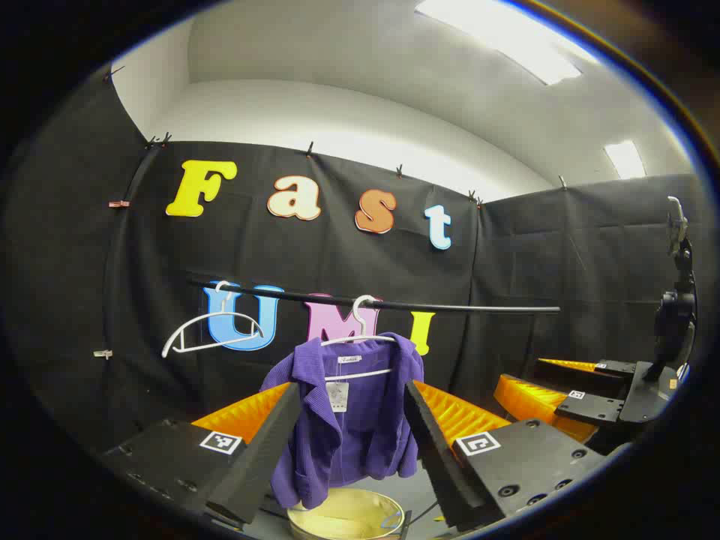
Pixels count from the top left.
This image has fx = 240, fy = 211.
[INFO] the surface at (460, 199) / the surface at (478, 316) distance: 80 centimeters
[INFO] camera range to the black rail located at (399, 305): 45 centimeters
